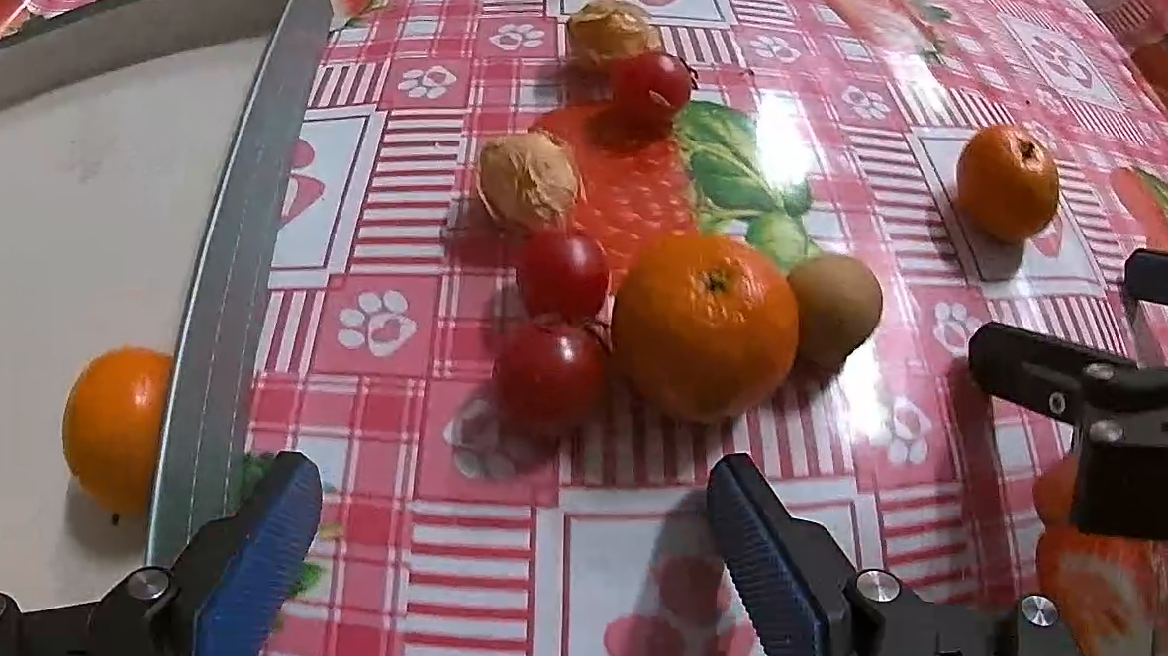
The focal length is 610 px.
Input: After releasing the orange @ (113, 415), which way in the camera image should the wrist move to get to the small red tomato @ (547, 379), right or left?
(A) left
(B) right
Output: B
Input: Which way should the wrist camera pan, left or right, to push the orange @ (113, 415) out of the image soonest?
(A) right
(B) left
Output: A
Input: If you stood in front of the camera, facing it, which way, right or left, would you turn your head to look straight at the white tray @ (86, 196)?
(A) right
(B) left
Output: A
